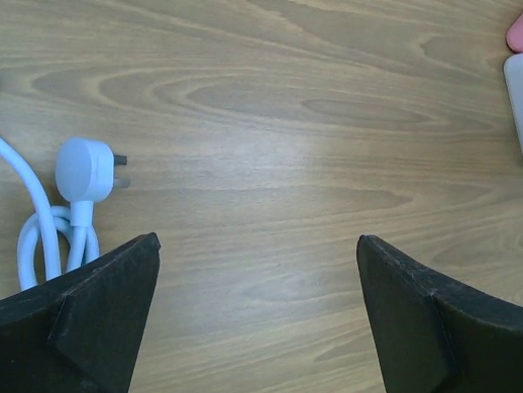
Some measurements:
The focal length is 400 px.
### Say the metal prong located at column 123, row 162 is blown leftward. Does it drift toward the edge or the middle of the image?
the edge

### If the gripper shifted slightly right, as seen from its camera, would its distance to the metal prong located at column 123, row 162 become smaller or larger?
larger

